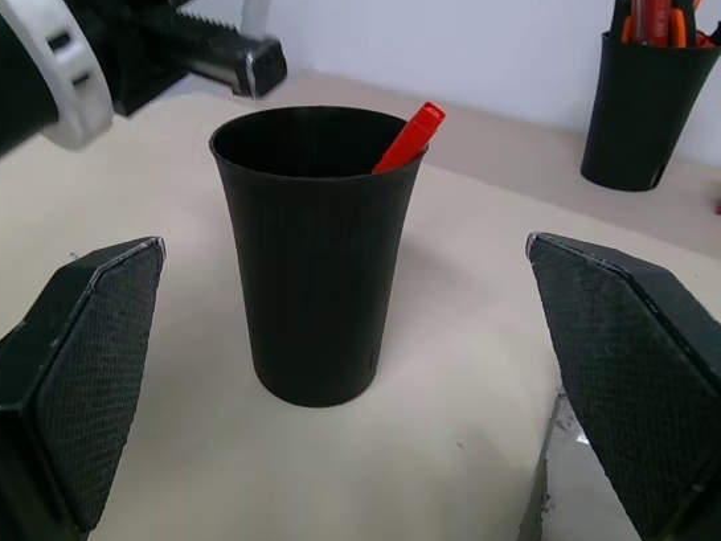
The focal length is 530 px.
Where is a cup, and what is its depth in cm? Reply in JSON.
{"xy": [319, 254], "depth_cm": 18.0}
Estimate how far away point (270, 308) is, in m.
0.21
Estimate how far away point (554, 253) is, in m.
0.09
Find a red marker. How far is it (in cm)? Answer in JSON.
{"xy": [412, 138], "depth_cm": 18.1}
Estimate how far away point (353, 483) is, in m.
0.20
